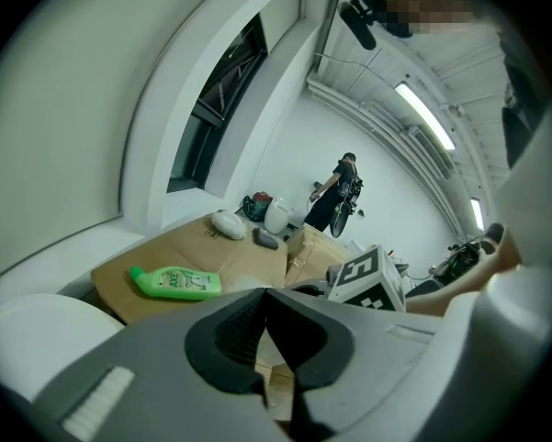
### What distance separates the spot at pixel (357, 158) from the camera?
Somewhere near 242cm.

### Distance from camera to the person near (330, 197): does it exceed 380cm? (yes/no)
no

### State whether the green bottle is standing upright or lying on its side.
Lying on its side

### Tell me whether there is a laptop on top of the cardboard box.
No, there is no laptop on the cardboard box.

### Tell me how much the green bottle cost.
I can't tell the bottle's price from the photo.

